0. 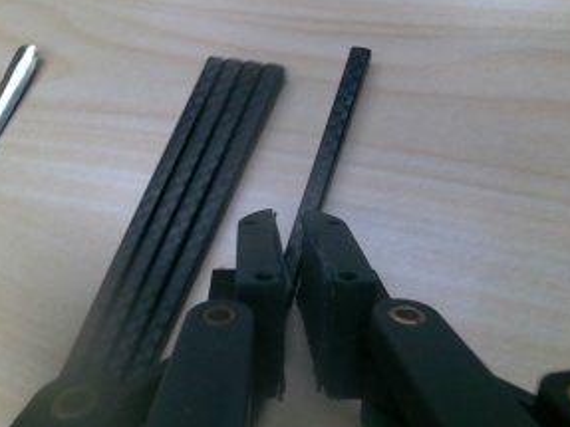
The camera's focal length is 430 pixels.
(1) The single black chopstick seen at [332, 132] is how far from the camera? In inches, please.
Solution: 5.0
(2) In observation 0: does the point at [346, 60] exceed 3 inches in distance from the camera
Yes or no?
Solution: Yes
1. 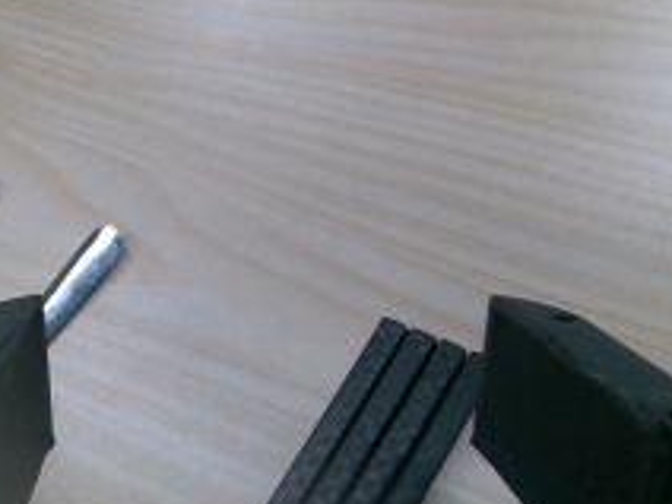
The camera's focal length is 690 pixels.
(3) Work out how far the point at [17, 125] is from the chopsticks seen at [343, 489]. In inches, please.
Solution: 5.6
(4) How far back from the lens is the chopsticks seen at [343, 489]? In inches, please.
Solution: 5.2
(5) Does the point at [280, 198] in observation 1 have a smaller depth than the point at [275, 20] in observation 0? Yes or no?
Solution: No
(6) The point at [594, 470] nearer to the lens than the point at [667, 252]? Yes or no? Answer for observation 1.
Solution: Yes
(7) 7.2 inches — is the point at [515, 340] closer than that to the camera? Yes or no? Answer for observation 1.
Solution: Yes
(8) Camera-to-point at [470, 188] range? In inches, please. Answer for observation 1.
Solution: 7.2
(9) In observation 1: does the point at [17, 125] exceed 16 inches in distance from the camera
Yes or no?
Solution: No
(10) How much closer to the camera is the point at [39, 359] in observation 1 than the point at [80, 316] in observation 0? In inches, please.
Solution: 1.2
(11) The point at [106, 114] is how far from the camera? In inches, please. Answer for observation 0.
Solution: 5.5
